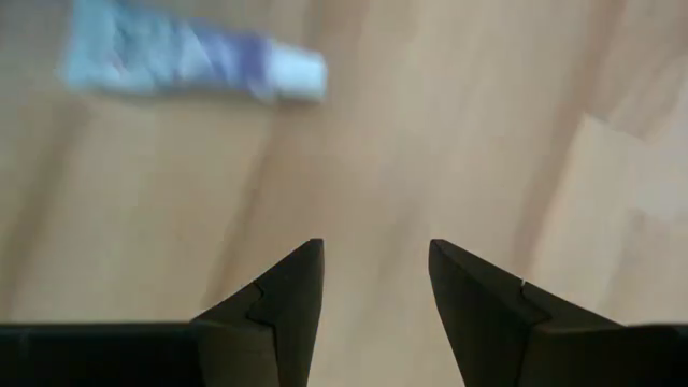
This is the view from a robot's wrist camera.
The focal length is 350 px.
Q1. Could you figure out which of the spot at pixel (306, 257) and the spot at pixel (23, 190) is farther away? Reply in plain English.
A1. It would be the spot at pixel (23, 190).

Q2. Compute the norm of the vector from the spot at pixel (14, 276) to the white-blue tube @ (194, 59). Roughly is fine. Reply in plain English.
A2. Around 11 centimeters, point to point.

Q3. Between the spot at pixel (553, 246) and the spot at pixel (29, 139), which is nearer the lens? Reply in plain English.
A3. The nearer one is the spot at pixel (29, 139).

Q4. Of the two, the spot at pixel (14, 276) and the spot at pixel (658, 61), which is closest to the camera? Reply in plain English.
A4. The spot at pixel (14, 276), by the look of it.

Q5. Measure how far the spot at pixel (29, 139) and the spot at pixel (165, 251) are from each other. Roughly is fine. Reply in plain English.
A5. roughly 7 centimeters

